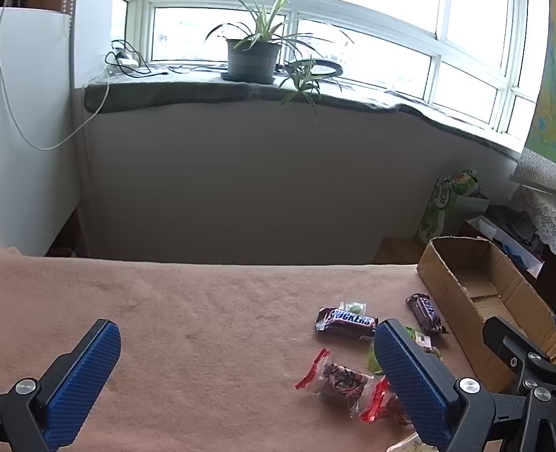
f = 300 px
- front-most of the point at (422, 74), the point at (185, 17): The point at (185, 17)
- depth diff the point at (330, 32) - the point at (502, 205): 270 mm
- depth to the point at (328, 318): 343 mm
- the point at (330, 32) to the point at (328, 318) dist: 1468 mm
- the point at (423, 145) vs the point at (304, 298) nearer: The point at (304, 298)
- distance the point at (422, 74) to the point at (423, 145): 994 mm
